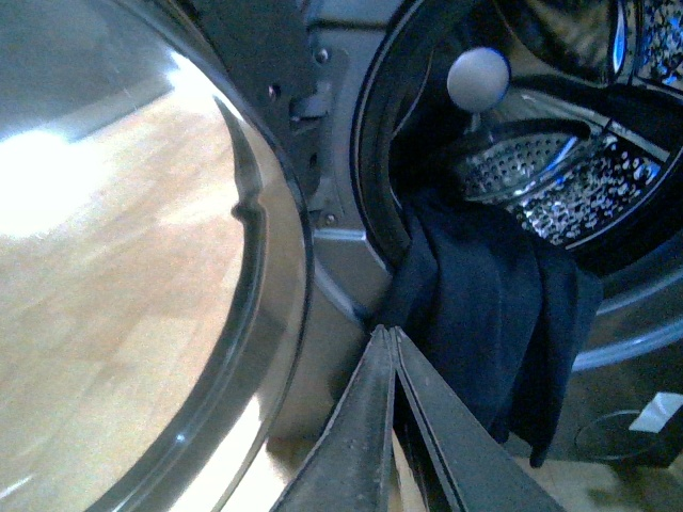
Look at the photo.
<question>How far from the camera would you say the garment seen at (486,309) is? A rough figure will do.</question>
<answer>0.46 meters</answer>
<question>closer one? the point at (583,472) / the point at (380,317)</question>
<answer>the point at (380,317)</answer>
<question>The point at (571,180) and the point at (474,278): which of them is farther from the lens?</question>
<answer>the point at (571,180)</answer>
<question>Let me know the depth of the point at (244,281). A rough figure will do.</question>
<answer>0.32 meters</answer>
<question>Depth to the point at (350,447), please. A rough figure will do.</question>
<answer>0.06 meters</answer>
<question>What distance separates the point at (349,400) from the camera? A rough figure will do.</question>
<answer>0.07 meters</answer>
